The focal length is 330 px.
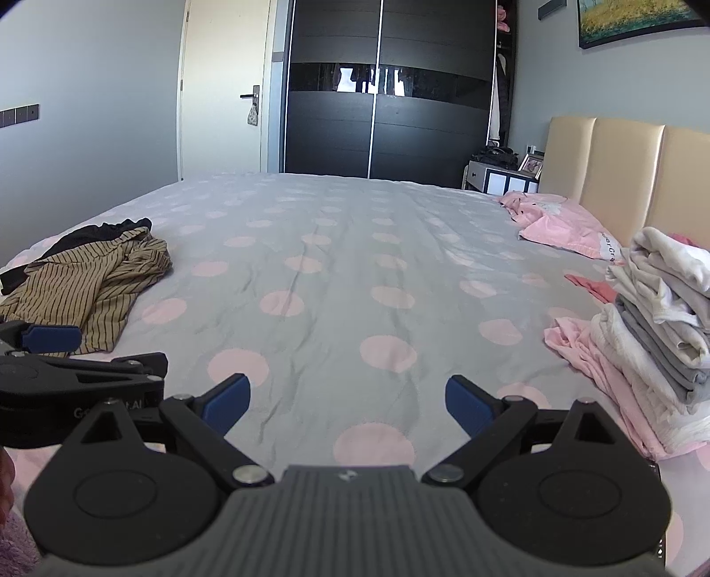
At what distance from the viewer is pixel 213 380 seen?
33.9 cm

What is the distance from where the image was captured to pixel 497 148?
2103 mm

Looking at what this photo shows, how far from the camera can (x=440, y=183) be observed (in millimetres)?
2442

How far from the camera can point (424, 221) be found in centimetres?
97.6

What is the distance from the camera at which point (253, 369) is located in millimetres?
362

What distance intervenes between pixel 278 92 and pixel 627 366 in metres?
2.69

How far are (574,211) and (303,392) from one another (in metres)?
1.27

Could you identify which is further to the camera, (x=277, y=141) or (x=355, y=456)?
(x=277, y=141)

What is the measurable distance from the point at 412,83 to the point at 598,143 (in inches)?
62.44

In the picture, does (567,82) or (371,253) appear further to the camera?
(567,82)

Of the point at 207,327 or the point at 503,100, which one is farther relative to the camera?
the point at 503,100

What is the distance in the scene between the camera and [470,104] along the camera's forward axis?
2136 millimetres

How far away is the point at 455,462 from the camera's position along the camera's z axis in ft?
0.20

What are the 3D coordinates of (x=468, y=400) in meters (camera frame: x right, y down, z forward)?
(0.043, 0.036, 0.111)

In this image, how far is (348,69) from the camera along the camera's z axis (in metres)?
2.12

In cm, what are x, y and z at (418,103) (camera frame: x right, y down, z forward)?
(51.5, -148.6, 218.8)

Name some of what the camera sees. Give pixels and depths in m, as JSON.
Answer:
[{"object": "white door", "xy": [221, 88], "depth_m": 2.187}, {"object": "beige headboard", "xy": [621, 177], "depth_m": 0.885}, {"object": "dark sliding wardrobe", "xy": [390, 98], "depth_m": 2.194}, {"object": "loose pink garment", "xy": [577, 346], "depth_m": 0.421}, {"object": "small bedside cabinet", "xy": [501, 177], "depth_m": 1.691}, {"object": "pink pillow", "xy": [559, 231], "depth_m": 0.944}]

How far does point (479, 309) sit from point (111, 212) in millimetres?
1236
